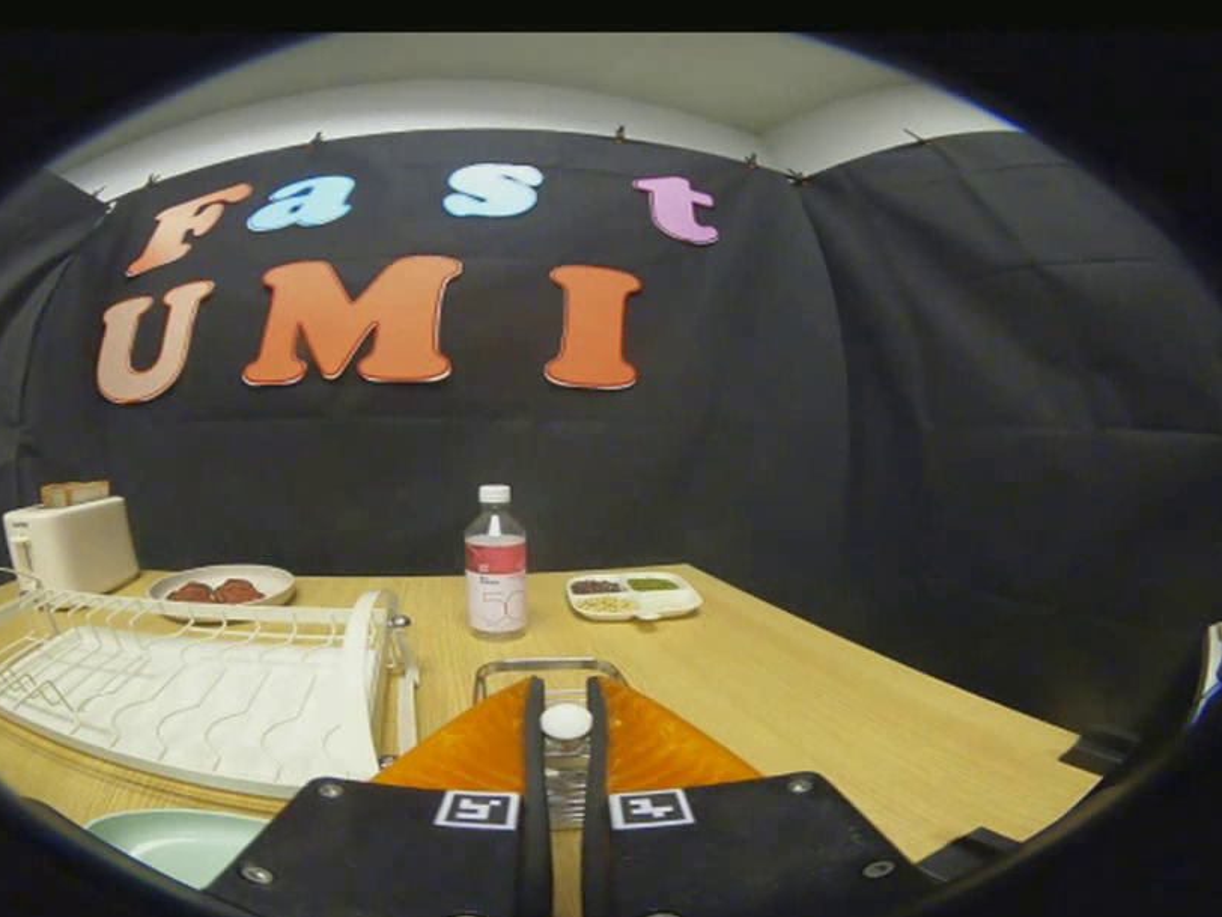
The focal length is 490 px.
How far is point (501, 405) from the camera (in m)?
0.750
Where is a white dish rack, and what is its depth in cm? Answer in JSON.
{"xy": [176, 690], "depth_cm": 29.1}
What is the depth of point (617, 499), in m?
0.803
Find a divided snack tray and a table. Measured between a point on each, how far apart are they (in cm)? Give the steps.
Divided snack tray: at (634, 595), depth ≈ 60.0 cm
Table: at (855, 720), depth ≈ 28.5 cm
Gap across the image ≈ 13.6 cm
Depth gap = 60.0 − 28.5 = 31.5 cm
Total distance = √(gap across the image² + depth gap²) = √(13.6² + 31.5²) = 34.3 cm
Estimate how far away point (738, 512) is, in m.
0.837
